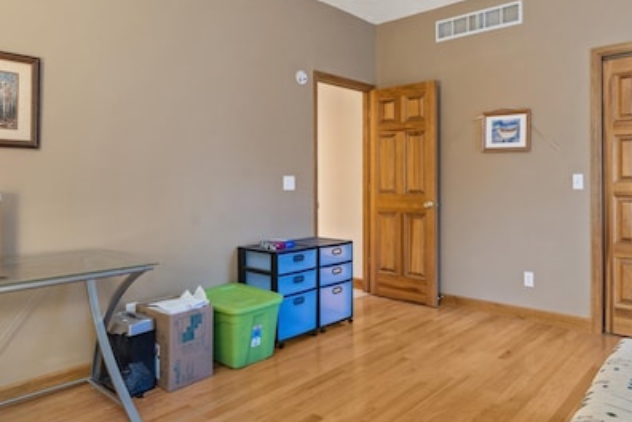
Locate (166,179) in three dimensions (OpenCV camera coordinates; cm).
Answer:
(-97, -22, 317)

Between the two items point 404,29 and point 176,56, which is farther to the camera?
point 404,29

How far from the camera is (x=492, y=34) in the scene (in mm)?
3842

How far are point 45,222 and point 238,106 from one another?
1.49m

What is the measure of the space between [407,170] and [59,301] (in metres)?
2.95

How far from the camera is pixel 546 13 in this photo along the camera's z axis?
3501 mm

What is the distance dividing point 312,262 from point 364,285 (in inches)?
58.5

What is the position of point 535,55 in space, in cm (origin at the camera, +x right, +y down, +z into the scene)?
(181, -128, 359)

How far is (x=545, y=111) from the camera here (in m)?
3.58

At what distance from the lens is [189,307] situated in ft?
9.22

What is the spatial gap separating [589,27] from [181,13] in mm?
3017

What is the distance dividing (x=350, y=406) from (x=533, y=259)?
7.01 ft

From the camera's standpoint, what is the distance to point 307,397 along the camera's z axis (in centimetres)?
261

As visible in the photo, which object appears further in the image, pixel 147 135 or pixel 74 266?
pixel 147 135

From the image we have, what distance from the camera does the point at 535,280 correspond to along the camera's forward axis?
3730 mm

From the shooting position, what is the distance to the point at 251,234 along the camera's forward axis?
12.1ft

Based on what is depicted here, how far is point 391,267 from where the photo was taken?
15.1ft

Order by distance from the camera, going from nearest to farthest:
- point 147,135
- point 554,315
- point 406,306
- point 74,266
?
point 74,266, point 147,135, point 554,315, point 406,306

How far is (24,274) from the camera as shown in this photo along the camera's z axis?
7.07 ft

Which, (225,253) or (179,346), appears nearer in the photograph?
(179,346)

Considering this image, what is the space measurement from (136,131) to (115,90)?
274 millimetres

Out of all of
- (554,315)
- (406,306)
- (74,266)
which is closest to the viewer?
(74,266)

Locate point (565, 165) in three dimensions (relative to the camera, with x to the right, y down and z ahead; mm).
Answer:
(1979, -360, 3491)
